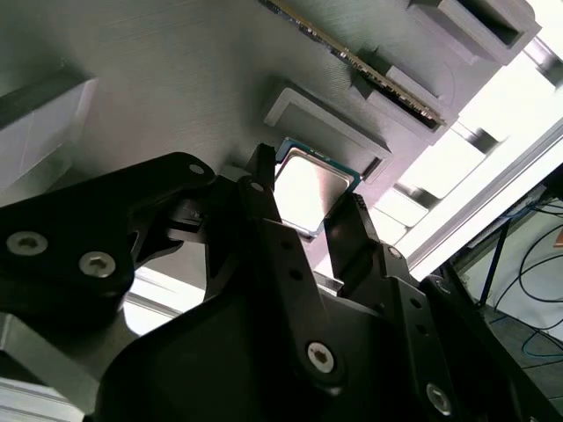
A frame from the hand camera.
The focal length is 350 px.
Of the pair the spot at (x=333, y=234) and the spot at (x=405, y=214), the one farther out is the spot at (x=405, y=214).
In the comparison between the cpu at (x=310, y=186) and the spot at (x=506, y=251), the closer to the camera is the cpu at (x=310, y=186).
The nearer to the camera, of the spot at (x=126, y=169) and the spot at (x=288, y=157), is the spot at (x=126, y=169).
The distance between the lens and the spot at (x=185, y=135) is 6.3 inches.
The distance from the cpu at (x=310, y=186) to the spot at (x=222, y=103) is 2.1 inches.
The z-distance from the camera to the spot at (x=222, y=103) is 5.9 inches.
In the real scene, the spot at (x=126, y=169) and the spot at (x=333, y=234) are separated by 3.5 inches, point to point.
